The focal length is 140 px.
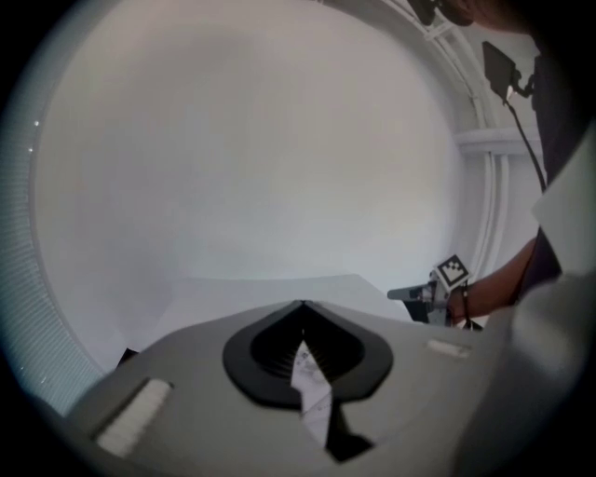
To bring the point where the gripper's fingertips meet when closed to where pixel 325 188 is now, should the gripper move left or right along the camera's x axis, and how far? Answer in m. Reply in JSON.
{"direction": "right", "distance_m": 0.103}

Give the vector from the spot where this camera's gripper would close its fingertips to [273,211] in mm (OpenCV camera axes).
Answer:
(-110, -158, 430)

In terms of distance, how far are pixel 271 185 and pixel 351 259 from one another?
521 mm

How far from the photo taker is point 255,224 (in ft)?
1.748

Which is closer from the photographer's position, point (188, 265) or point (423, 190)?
point (188, 265)

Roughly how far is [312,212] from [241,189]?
11.69 inches

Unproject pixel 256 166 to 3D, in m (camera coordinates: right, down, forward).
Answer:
(-0.159, -0.266, 0.480)

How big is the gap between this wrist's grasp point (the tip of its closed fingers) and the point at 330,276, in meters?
0.612

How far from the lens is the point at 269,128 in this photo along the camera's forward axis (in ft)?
1.488

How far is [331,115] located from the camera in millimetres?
488

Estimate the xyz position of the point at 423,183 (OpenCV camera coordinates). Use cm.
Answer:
(83.0, -36.5, 72.5)

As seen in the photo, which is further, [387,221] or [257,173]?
[387,221]

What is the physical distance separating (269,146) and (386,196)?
62.2cm

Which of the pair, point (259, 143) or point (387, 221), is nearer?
point (259, 143)

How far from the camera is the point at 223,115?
0.387m

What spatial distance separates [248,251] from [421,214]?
3.559 feet

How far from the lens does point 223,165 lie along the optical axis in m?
0.441

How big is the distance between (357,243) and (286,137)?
0.580 metres

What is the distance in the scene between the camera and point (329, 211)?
0.602 metres

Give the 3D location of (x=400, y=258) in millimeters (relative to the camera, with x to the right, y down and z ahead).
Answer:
(670, 139, 804)

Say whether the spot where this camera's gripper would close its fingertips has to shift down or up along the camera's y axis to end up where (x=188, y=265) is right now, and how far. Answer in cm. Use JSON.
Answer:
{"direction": "down", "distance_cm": 5.7}

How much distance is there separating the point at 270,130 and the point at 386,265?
0.931 metres

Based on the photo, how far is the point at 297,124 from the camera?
18.68 inches

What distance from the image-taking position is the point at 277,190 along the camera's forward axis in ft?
1.724

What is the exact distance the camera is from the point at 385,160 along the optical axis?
0.610 meters
